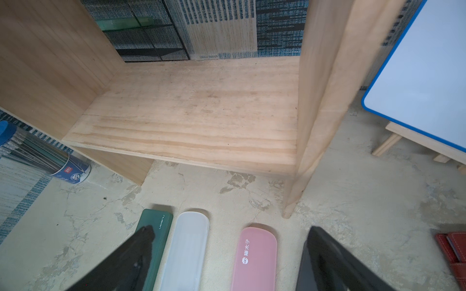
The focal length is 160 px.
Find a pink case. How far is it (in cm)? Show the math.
Location: (256, 251)
Endpoints: (235, 258), (276, 261)
Size in the image = sqrt((276 - 235)^2 + (261 - 258)^2) = 41 px
Real size: about 7.9 cm
Depth = focal length * real size / size in the image = 160 * 7.9 / 41 = 30.8 cm
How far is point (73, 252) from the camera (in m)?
0.39
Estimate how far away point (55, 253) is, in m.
0.40
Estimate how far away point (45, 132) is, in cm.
26.0
